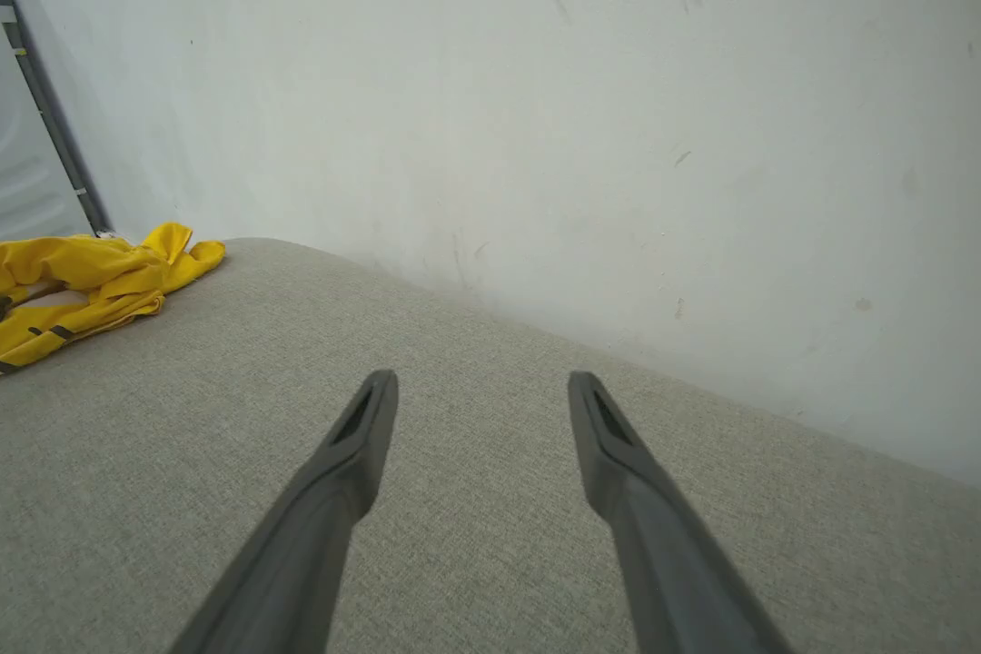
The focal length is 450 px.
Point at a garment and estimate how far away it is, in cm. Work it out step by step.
Location: (8, 298)
Endpoints: (49, 237), (73, 340)
Apparent size = √((73 - 49)² + (340 - 237)²) = 106 px
Physical size ≈ 7.9 cm
Depth = focal length · physical size / apparent size = 450 · 7.9 / 106 = 33.5 cm
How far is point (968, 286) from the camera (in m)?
0.276
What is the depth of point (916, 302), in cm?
29.7
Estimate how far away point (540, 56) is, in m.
0.380
